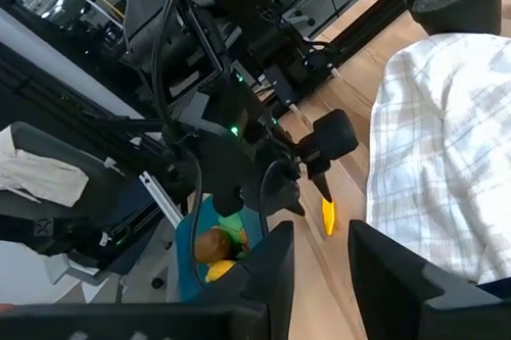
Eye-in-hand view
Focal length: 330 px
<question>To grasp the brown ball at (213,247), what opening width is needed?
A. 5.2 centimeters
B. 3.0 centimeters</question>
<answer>A</answer>
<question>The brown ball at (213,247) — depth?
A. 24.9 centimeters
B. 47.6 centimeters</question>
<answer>B</answer>
